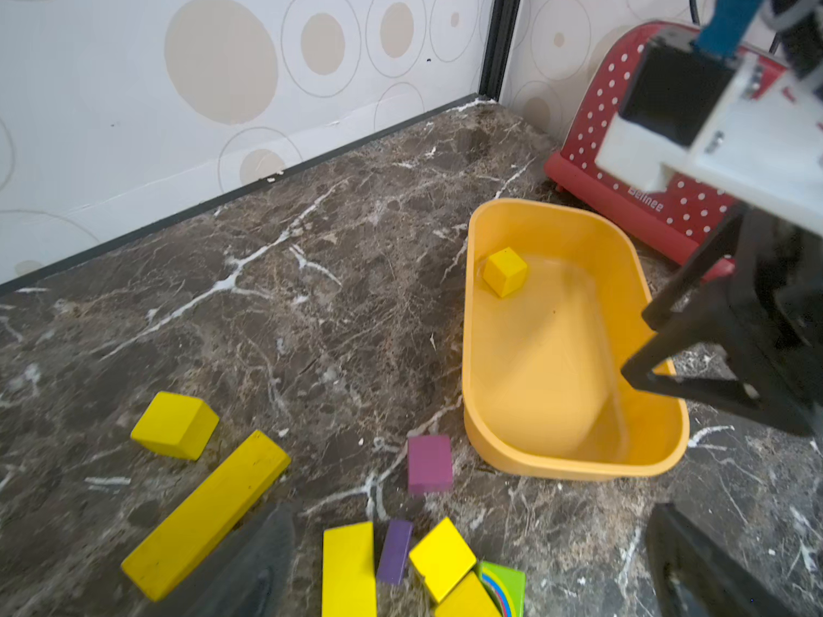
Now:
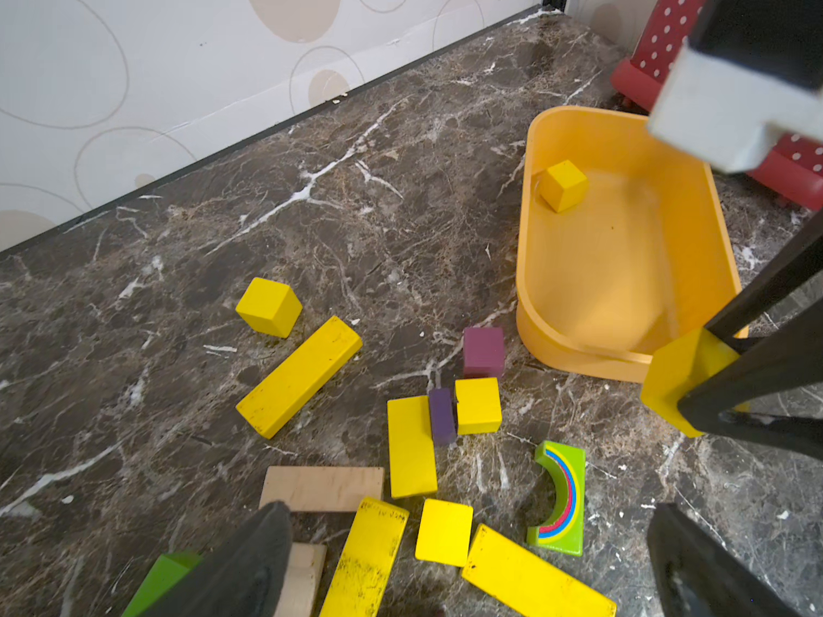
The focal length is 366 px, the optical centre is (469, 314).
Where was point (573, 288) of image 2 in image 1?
[520, 378]
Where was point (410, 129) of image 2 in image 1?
[350, 212]
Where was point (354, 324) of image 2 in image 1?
[281, 436]
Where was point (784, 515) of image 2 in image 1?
hidden
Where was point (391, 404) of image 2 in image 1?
[326, 536]
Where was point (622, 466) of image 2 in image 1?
[582, 579]
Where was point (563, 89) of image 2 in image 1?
[501, 174]
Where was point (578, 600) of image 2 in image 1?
out of view
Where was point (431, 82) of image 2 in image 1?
[372, 164]
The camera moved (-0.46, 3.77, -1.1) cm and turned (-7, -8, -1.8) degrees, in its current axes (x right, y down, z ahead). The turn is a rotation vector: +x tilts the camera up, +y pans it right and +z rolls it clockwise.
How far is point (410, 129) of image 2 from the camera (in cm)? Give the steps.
Same point in image 1: (350, 212)
Lens distortion: small, but non-square pixels can throw off triangulation
Depth ≈ 42.2 cm
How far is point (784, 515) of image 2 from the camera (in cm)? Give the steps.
Same point in image 1: hidden, so can't triangulate
Depth ≈ 25.9 cm
